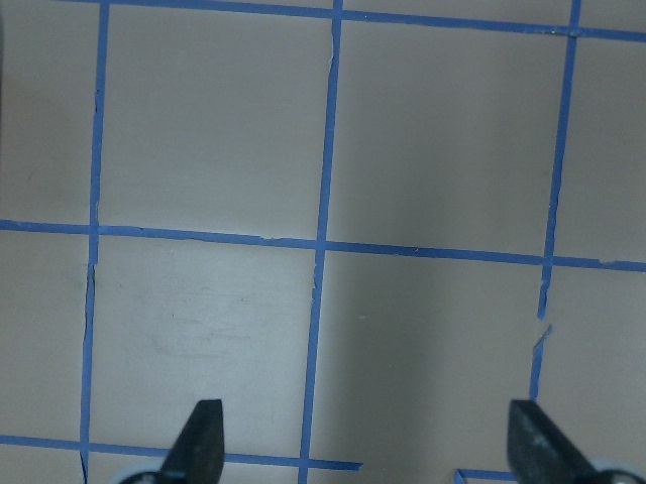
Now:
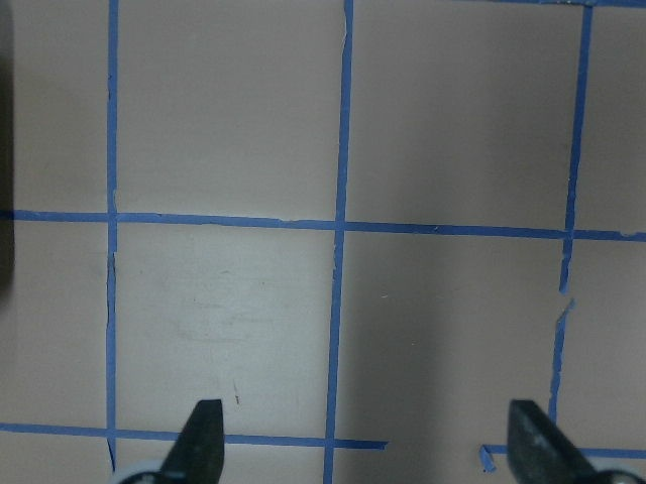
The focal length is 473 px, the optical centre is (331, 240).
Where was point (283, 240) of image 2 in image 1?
[263, 258]
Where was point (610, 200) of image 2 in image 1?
[589, 228]
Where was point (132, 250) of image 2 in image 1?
[112, 263]
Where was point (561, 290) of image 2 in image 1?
[539, 316]
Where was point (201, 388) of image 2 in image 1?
[176, 404]
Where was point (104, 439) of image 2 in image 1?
[77, 452]
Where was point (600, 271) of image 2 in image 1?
[578, 299]
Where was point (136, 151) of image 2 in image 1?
[120, 165]
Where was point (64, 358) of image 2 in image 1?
[39, 369]
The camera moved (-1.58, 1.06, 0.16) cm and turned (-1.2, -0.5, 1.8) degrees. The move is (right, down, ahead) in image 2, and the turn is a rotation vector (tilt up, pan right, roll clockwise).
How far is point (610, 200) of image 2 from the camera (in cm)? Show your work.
Same point in image 1: (589, 228)
Lens distortion: small
Corrected for the turn = (589, 228) rotated by (1.2, 0.5, -1.8) degrees = (594, 210)
Parallax in x = 594 - 610 = -16 px
Pixels from centre = 594 - 331 = 263 px
Depth = (focal length * move right - pixels from centre * move ahead) / parallax = (473 * (-1.58) - 263 * 0.16) / (-16) = (-747.34 - 42.08) / (-16) = -789.42 / (-16) = 49.3 cm
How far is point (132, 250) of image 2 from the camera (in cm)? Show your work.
Same point in image 1: (112, 263)
Lens distortion: small
Corrected for the turn = (112, 263) rotated by (1.2, 0.5, -1.8) degrees = (118, 260)
Parallax in x = 118 - 132 = -14 px
Pixels from centre = 118 - 331 = -213 px
Depth = (focal length * move right - pixels from centre * move ahead) / parallax = (473 * (-1.58) - (-213) * 0.16) / (-14) = (-747.34 - (-34.08)) / (-14) = -713.26 / (-14) = 50.9 cm
